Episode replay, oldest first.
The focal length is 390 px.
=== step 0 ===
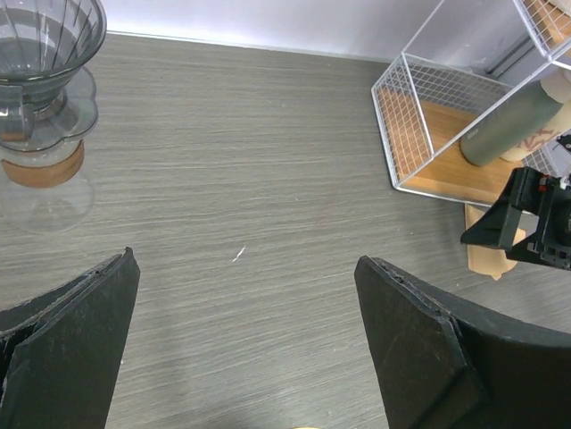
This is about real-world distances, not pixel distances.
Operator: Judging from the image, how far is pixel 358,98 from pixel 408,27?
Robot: My estimate is 17.8 centimetres.
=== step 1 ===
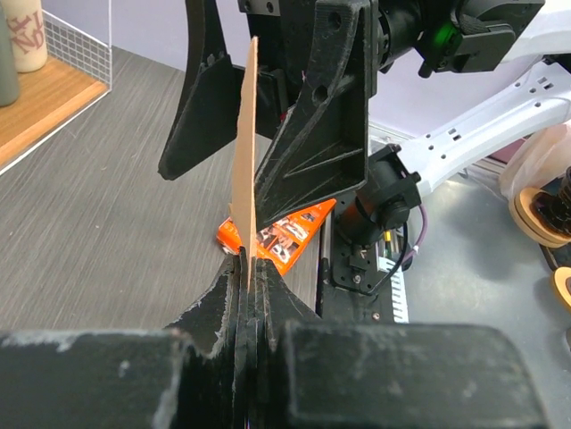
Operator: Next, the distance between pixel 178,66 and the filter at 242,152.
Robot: I get 66.6 centimetres.
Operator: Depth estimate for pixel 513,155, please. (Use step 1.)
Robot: Roughly 83.3 centimetres.
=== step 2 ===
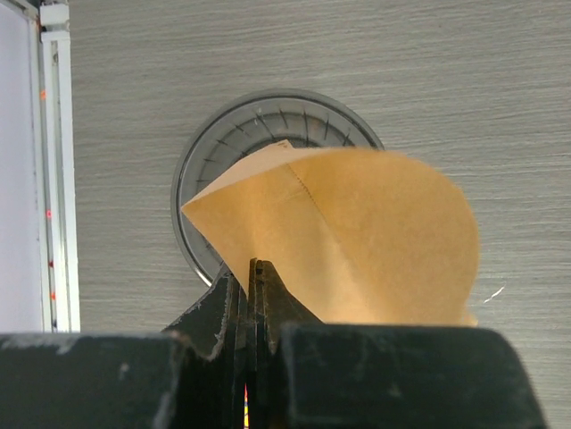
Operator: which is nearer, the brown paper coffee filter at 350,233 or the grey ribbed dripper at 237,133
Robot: Pretty sure it's the brown paper coffee filter.
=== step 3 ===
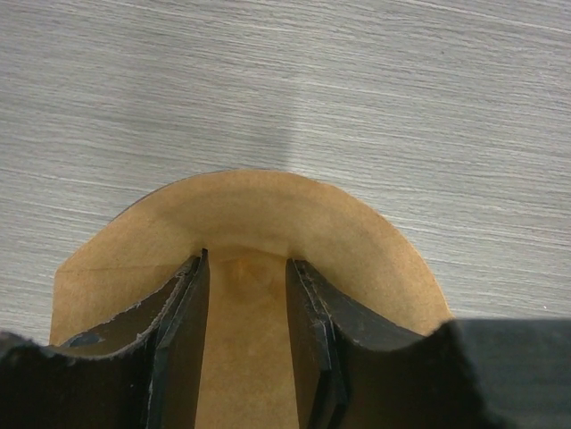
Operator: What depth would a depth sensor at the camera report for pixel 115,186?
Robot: It's about 29.7 centimetres away.
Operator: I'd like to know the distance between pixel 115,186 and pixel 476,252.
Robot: ~30.4 centimetres
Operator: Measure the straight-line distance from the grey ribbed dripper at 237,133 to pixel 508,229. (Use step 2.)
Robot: About 30.3 centimetres, straight-line.
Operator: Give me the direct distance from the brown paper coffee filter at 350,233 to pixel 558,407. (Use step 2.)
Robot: I get 36.6 centimetres.
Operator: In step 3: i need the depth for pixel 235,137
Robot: The camera is 30.1 centimetres from pixel 235,137.
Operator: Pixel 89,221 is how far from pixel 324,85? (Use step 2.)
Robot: Close to 28.4 centimetres.
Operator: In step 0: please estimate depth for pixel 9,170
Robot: Its depth is about 27.2 centimetres.
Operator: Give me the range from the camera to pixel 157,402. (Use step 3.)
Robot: 6.5 centimetres, roughly.
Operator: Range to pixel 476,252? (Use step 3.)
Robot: Roughly 33.9 centimetres from the viewpoint.
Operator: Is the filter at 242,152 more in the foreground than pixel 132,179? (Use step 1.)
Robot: Yes.
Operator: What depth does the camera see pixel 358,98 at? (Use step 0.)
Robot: I'd say 63.9 centimetres.
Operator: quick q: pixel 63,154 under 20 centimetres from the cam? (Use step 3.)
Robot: No.
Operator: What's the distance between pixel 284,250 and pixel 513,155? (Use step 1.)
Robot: About 60.0 centimetres apart.
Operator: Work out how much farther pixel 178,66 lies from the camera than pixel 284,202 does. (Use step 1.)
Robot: My estimate is 51.0 centimetres.
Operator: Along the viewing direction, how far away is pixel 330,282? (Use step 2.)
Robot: Estimated at 15.3 centimetres.
